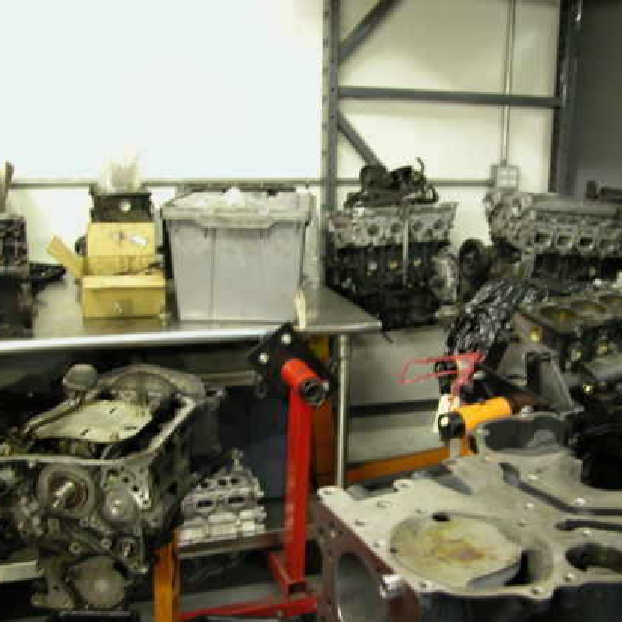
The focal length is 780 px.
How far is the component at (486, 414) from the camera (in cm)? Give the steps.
Opposite edges: (462, 421), (510, 400)
Actual size ≈ 11.9 cm
Size in pixels = √((510 − 462)² + (421 − 400)²) = 52 px
Distance from the camera = focal length × actual size / size in pixels = 780 × 11.9 / 52 = 178.5 cm
